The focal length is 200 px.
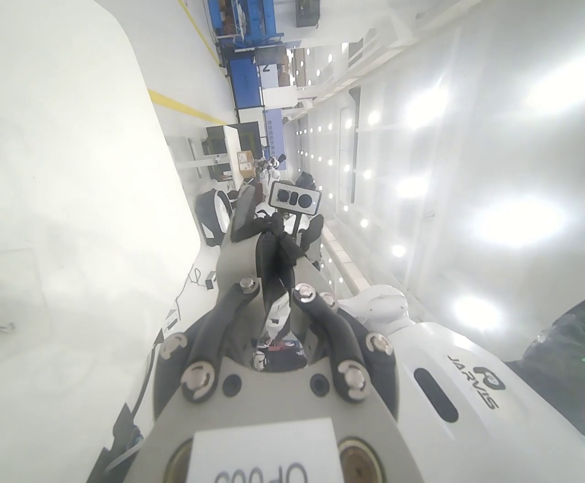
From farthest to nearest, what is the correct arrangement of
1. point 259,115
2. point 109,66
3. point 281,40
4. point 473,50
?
1. point 259,115
2. point 281,40
3. point 473,50
4. point 109,66

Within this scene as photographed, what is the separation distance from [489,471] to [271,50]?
22.879 ft

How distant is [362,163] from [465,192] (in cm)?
277.5

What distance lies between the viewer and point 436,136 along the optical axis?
12.648 ft

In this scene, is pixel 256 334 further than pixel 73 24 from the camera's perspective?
No

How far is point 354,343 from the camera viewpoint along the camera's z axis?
0.232ft

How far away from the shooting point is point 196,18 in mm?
3552

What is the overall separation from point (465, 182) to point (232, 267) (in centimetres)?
476.5

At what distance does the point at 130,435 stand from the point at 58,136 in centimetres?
91.5

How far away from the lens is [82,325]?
0.28 meters

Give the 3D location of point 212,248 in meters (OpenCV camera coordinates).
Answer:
(-0.985, 0.118, 2.915)

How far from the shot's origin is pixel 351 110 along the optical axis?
5937 millimetres

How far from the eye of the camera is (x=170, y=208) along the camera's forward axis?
56.6 centimetres

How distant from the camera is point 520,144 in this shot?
9.263 ft

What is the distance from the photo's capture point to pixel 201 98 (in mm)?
3285

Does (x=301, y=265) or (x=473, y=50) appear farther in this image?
(x=473, y=50)

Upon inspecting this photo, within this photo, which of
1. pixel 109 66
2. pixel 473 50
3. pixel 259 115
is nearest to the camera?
pixel 109 66

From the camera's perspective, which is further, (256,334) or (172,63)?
(172,63)

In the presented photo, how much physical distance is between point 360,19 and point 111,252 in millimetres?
6951

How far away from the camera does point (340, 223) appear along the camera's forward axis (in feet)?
22.08

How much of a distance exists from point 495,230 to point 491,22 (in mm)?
3057

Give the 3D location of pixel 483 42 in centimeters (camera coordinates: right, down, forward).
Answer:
(306.3, -299.3, 308.8)

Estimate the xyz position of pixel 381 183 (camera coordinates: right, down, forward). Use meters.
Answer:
(2.562, -1.450, 5.217)
